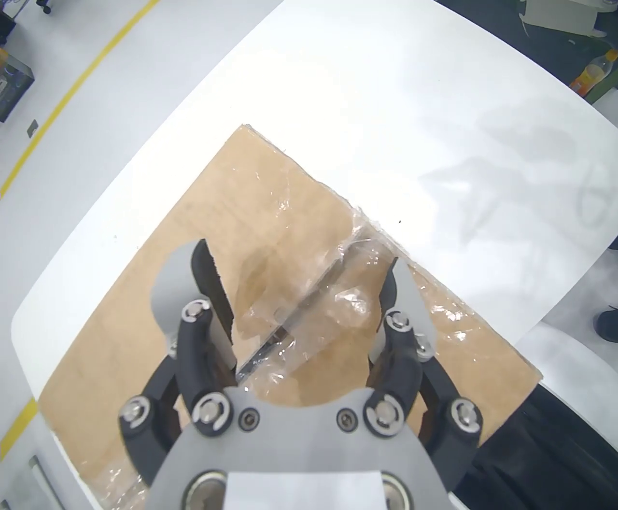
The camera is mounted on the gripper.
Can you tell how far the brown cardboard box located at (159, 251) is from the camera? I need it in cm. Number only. 16.9
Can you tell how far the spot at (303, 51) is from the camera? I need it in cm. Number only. 34.9
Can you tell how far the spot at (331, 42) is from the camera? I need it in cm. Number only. 34.1
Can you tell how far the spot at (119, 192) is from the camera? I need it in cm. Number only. 39.9
